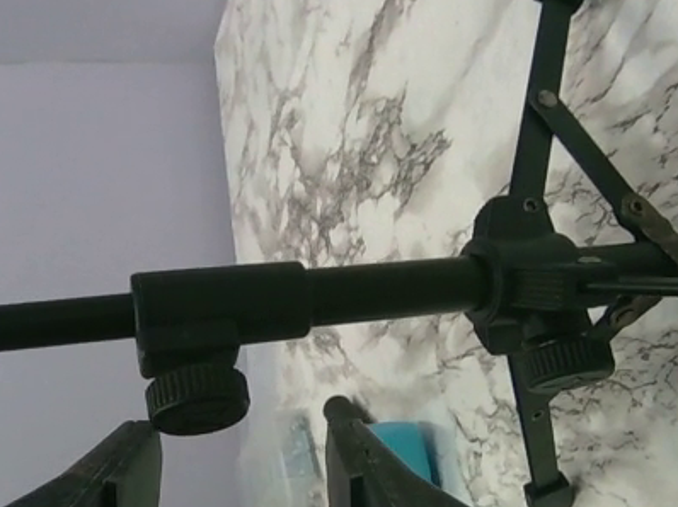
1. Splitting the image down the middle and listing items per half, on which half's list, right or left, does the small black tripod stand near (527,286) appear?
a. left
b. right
b
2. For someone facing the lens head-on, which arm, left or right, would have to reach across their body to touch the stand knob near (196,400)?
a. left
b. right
a
